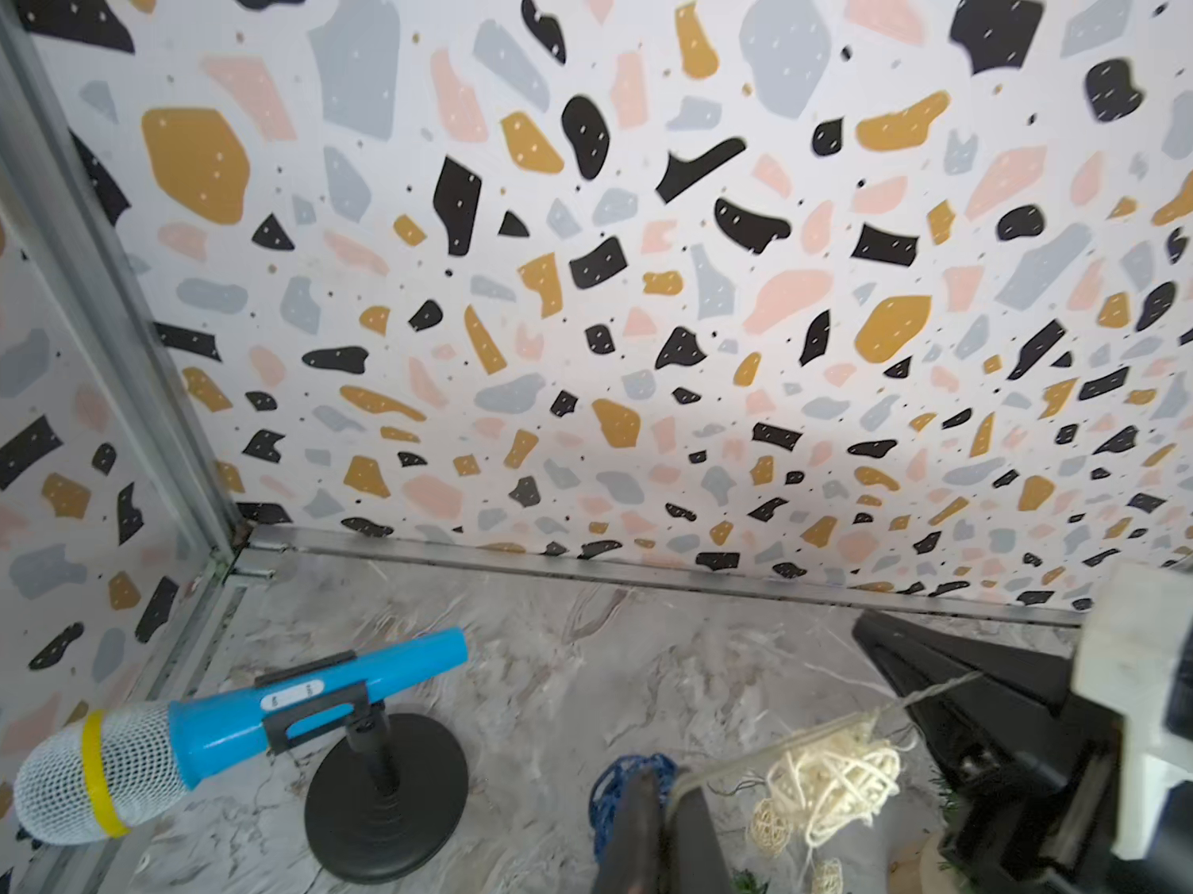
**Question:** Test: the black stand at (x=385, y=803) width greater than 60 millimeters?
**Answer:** Yes

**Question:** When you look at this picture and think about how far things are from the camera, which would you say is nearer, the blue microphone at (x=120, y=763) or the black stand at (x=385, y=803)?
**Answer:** The blue microphone sits closer.

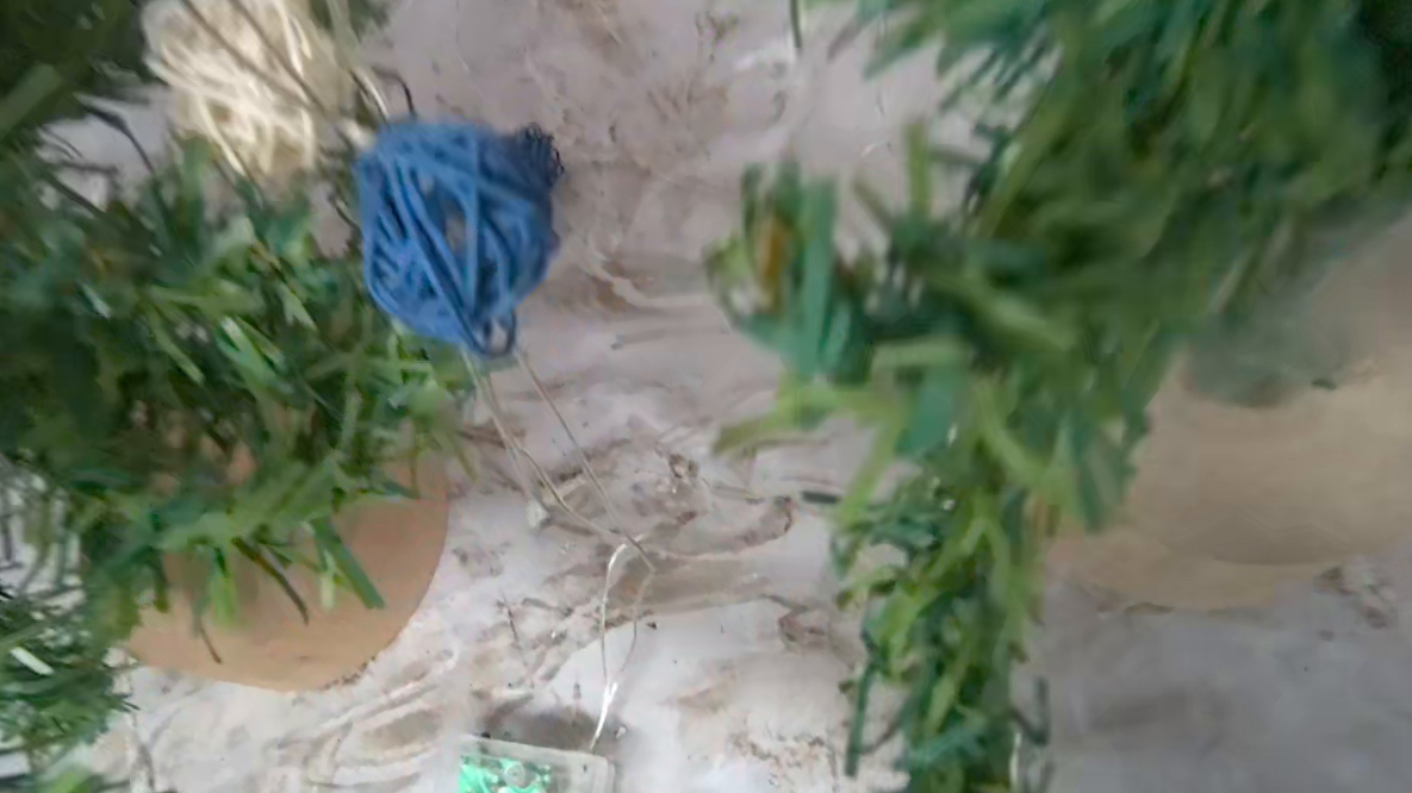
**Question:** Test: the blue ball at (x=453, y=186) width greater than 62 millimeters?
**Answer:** No

